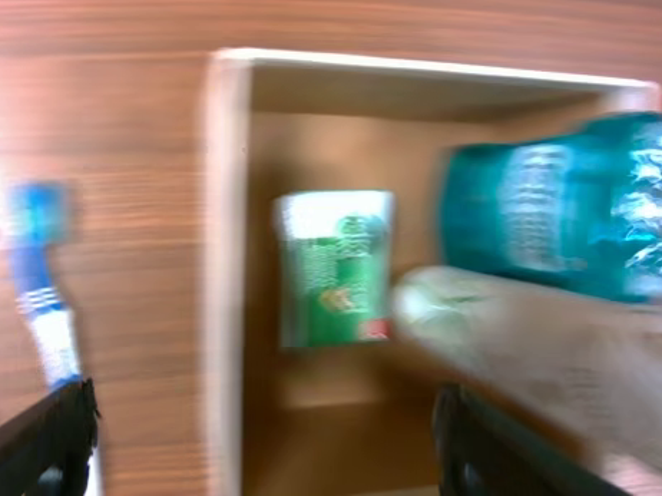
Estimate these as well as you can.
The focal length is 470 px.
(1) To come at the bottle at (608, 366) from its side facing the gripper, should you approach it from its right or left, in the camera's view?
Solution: left
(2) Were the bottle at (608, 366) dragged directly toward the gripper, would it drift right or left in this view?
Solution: left
